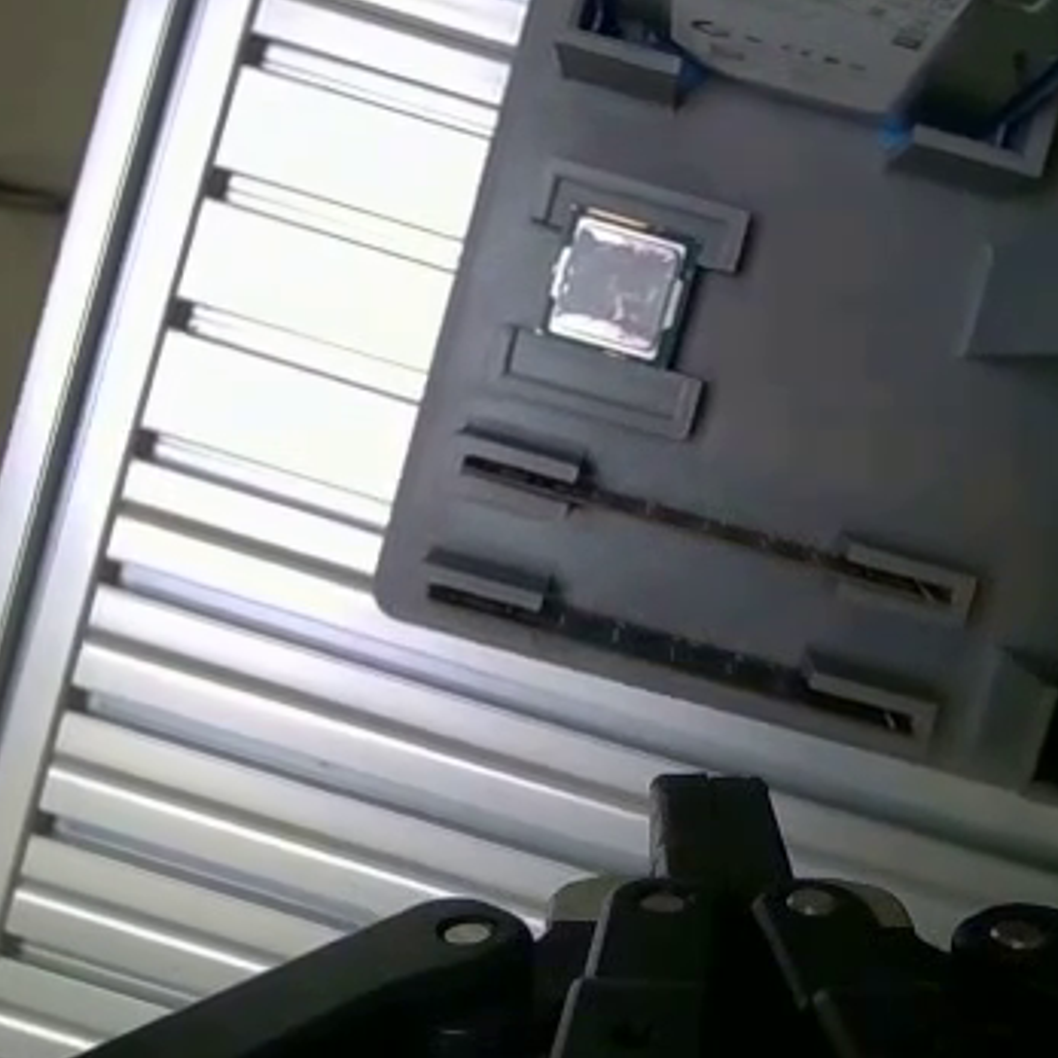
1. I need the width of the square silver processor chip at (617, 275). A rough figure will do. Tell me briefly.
3 cm, roughly.
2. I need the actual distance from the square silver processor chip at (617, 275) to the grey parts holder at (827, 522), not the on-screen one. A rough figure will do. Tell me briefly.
Somewhere around 9 cm.
